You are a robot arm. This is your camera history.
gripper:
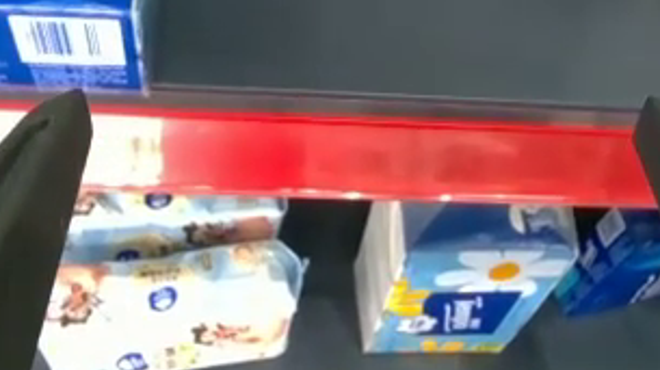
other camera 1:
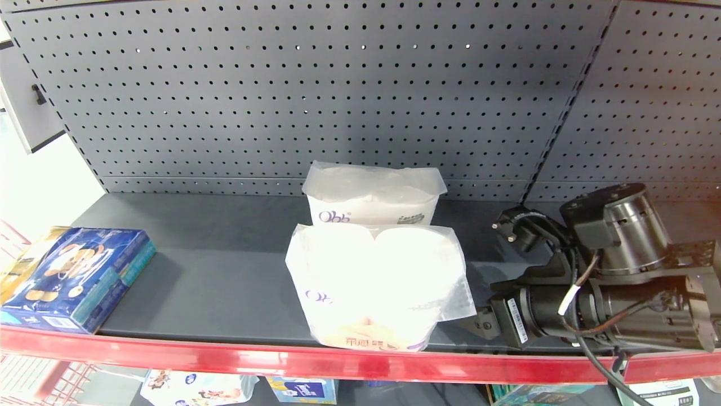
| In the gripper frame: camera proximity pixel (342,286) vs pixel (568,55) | pixel (568,55) |
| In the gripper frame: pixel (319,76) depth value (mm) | 303 |
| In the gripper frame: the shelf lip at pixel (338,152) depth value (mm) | 302 |
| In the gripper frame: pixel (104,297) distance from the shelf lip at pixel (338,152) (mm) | 341 |
